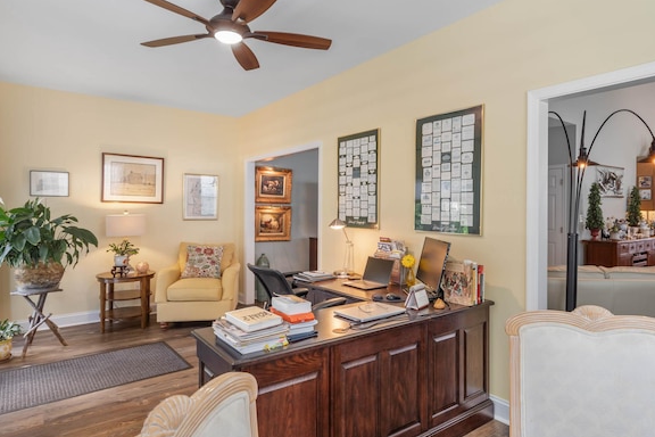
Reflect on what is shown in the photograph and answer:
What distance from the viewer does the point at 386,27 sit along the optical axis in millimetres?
2939

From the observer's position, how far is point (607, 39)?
6.78ft

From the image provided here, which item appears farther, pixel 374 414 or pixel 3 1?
pixel 3 1

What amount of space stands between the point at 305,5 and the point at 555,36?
1.63 meters

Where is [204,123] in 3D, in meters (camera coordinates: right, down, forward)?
(-1.83, -1.41, 5.71)

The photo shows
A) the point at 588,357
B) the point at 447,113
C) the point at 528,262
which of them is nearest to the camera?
the point at 588,357

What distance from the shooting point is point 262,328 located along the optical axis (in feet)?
5.50

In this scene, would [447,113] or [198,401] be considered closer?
[198,401]

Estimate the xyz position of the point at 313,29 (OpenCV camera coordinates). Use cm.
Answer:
(-11, -149, 300)

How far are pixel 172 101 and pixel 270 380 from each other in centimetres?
454

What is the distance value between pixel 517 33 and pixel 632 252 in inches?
200

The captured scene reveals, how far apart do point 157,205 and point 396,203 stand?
361 centimetres

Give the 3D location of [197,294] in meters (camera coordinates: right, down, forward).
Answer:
(-1.56, 0.91, 4.59)

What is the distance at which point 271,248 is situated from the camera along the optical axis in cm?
666

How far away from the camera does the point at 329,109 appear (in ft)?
13.3

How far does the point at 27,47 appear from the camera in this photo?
3.45 meters

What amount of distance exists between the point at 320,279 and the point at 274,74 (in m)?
2.20

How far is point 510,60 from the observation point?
2.50 metres

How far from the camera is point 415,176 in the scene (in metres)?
3.13

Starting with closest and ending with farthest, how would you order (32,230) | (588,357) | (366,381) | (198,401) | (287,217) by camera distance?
(198,401) < (588,357) < (366,381) < (32,230) < (287,217)

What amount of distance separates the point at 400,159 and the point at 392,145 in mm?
167

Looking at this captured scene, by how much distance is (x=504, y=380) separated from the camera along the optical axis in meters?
2.51
